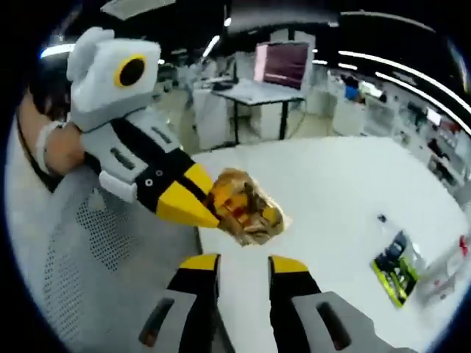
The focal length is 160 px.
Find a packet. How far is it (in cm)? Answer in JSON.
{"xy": [249, 216], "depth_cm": 10.6}
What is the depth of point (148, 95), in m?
0.10
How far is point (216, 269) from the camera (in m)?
0.08
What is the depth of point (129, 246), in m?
0.20
